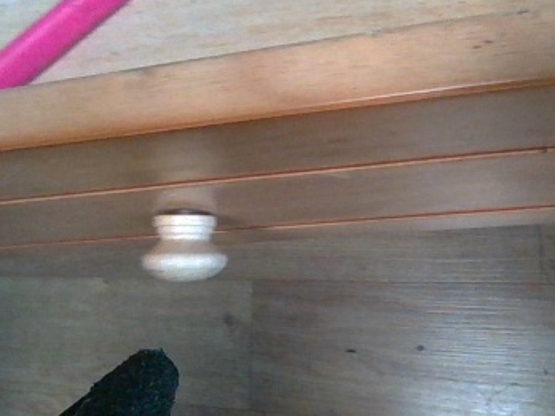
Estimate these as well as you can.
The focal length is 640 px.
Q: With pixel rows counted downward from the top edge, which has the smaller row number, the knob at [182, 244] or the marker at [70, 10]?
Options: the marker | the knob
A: the marker
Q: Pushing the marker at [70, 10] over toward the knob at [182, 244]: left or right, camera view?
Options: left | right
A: right
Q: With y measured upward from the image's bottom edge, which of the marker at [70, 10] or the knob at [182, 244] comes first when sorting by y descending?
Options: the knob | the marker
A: the marker
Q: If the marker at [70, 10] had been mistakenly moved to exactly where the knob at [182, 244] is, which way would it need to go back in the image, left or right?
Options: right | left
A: left
